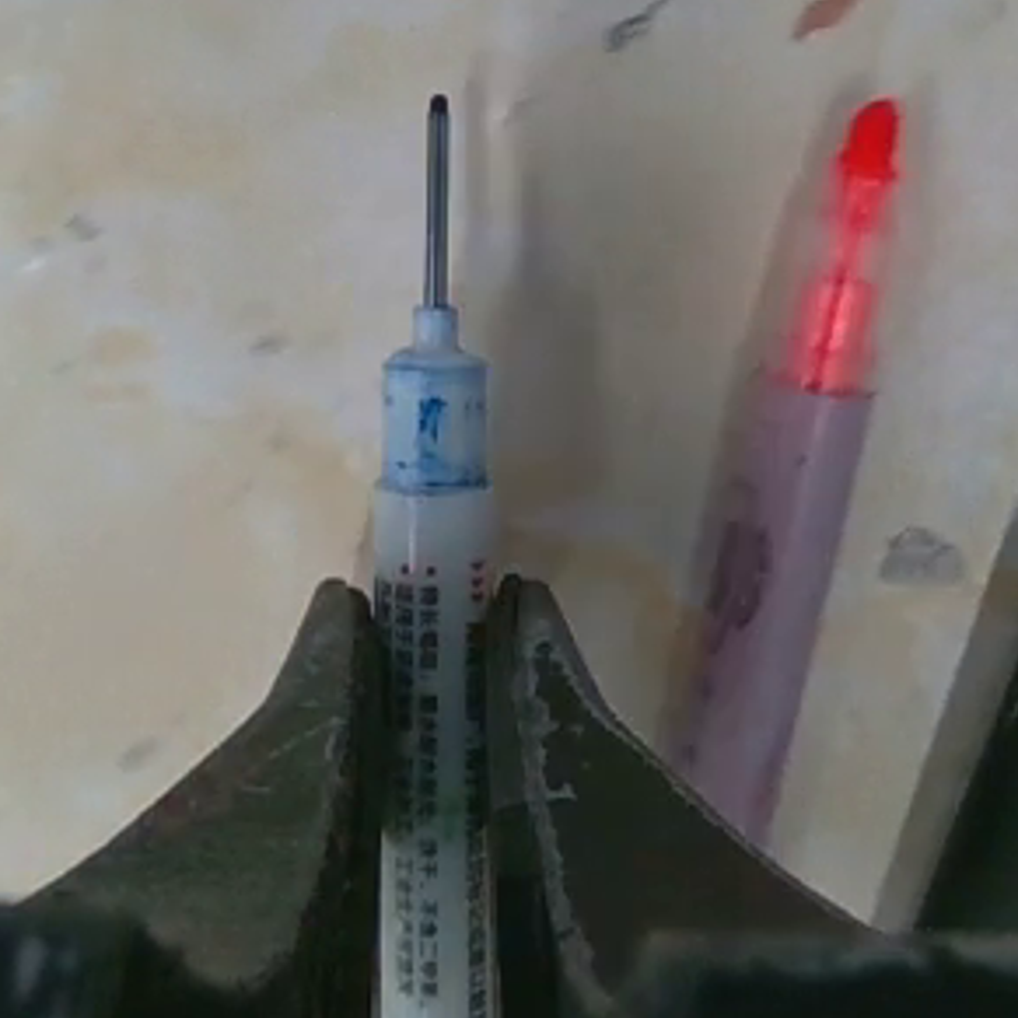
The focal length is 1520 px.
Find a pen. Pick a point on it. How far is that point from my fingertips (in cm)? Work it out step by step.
Where the fingertips would meet: at (453, 615), depth: about 14.9 cm
Pen: at (785, 491), depth: about 14.7 cm
Forward = object depth - fingertip depth = 14.7 - 14.9 = -0.2 cm
Right of the fingertips: about 3.2 cm
Down from the fingertips: about -1.2 cm
Total distance = sqrt(forward^2 + right^2 + down^2) = sqrt((-0.2)^2 + 3.2^2 + (-1.2)^2) = 3.4 cm
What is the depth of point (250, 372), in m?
0.15
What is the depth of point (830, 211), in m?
0.14
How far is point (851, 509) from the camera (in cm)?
14.8
